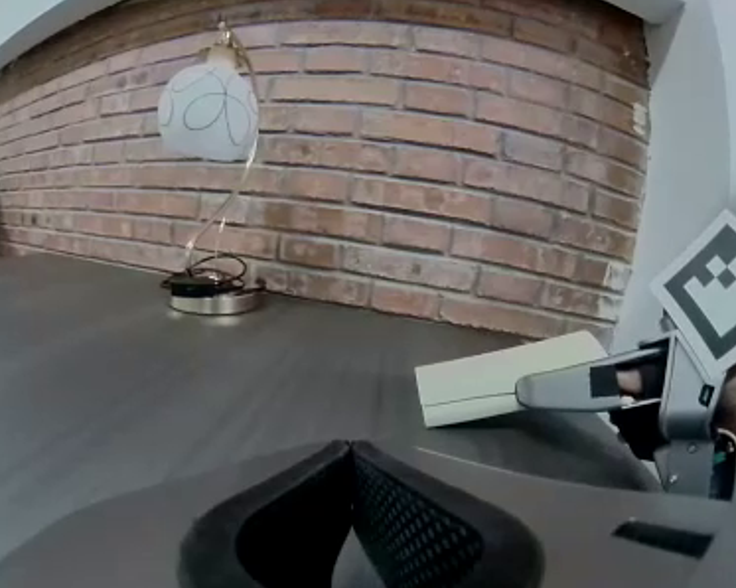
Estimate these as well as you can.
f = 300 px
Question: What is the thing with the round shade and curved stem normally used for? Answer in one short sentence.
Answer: It is used to give light.

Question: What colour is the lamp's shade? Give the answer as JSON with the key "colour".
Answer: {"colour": "white"}

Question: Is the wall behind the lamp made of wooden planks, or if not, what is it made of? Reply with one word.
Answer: Brick

Question: The point at (626, 271) vs the box @ (504, 377), which is nearer the lens?
Answer: Going with the box @ (504, 377).

